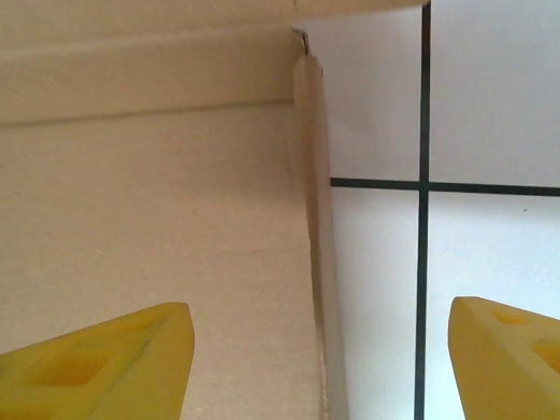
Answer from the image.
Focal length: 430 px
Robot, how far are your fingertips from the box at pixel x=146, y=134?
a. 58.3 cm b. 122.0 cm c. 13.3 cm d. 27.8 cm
c. 13.3 cm
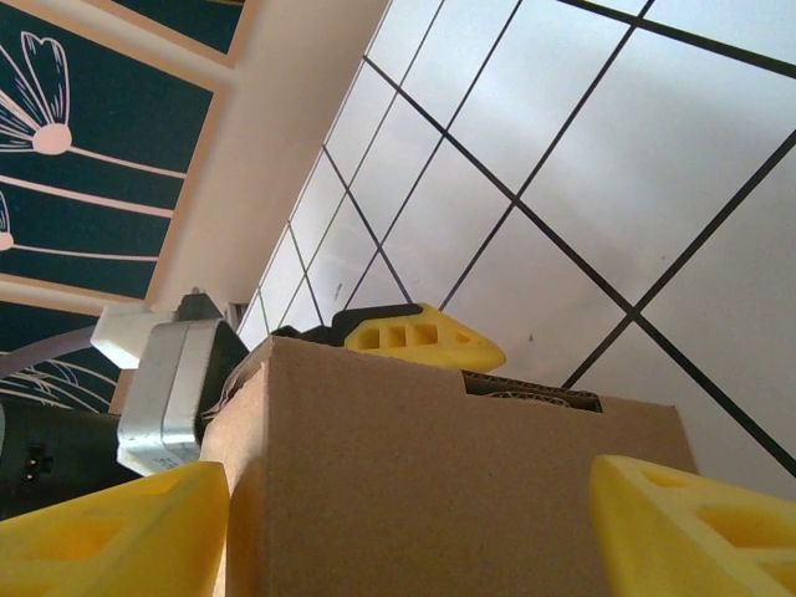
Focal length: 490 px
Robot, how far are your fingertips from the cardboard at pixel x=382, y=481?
1.7 cm
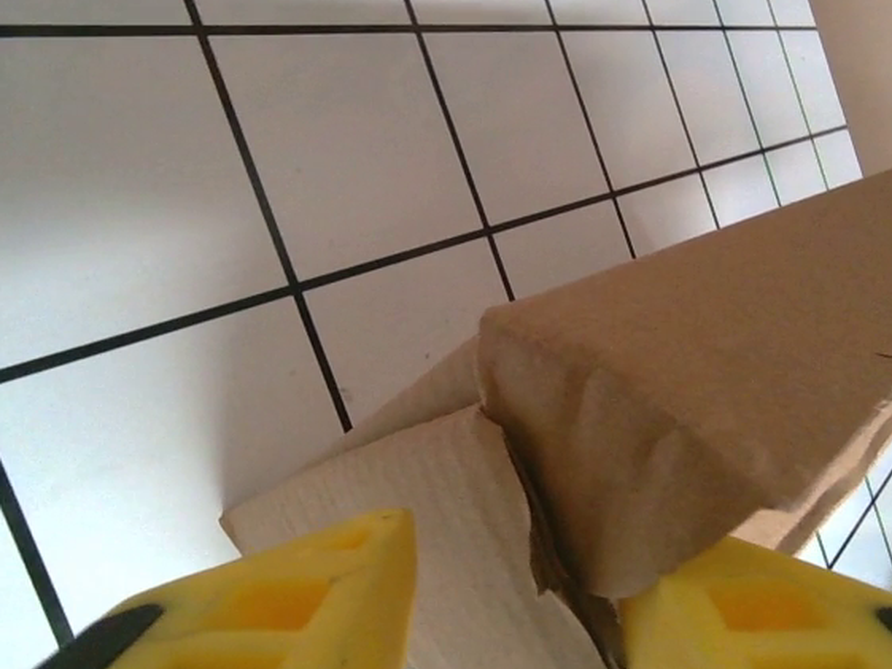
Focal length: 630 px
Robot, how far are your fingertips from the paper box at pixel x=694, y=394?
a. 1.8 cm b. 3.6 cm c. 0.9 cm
b. 3.6 cm
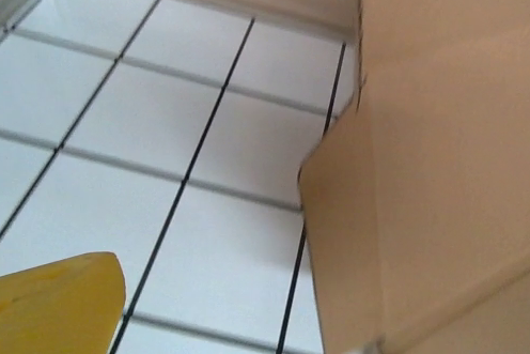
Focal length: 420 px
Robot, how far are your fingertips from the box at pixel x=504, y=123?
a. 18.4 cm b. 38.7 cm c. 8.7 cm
a. 18.4 cm
